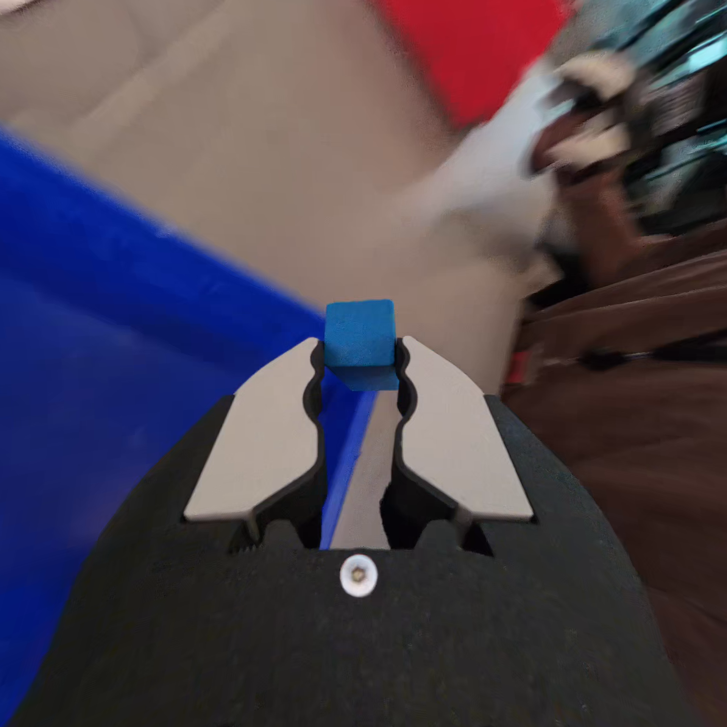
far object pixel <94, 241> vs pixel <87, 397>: Pixel <87, 397>.
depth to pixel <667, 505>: 26 cm.
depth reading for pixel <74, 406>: 20 cm.
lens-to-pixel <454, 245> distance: 41 cm.
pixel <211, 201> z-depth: 26 cm.
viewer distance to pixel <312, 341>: 12 cm.
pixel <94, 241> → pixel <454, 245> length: 37 cm.
